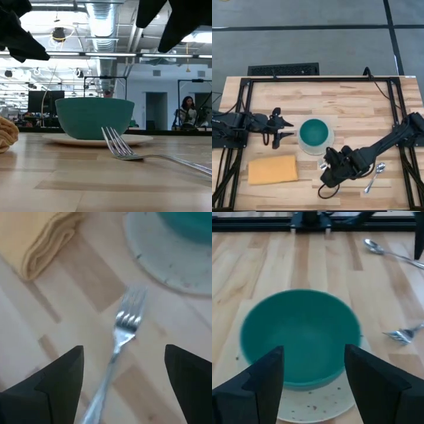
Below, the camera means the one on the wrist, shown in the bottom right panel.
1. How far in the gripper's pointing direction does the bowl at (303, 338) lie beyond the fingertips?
The bowl at (303, 338) is 17.8 cm ahead.
